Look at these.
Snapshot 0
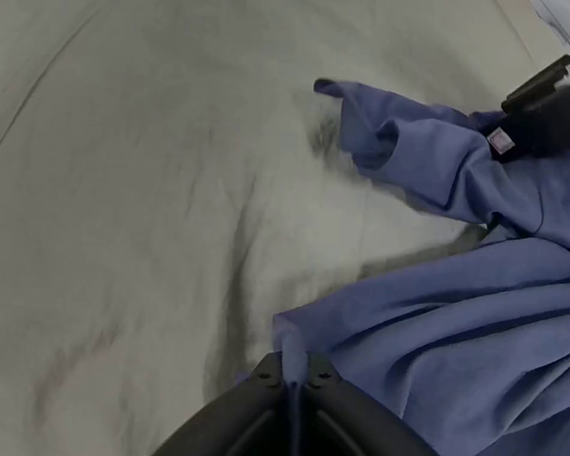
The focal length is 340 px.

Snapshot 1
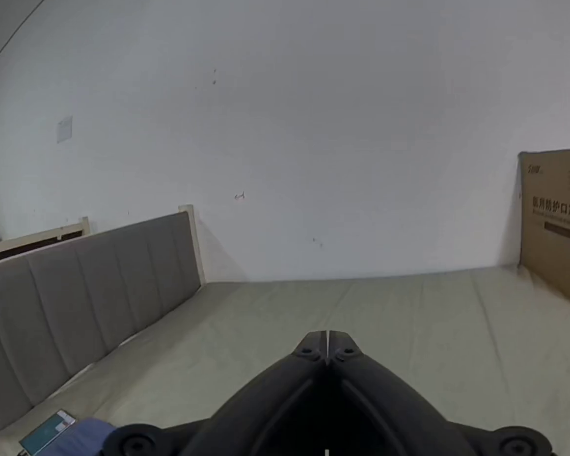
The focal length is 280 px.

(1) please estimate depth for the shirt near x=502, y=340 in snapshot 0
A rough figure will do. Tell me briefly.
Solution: Depth: 0.14 meters.
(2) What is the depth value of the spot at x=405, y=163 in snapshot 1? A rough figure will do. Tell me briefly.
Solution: Its depth is about 1.01 meters.
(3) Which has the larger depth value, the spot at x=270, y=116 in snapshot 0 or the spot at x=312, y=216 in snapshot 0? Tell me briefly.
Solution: The spot at x=270, y=116 in snapshot 0 is deeper.
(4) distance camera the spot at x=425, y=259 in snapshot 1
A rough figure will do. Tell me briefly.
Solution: The spot at x=425, y=259 in snapshot 1 sits about 1.06 meters away.
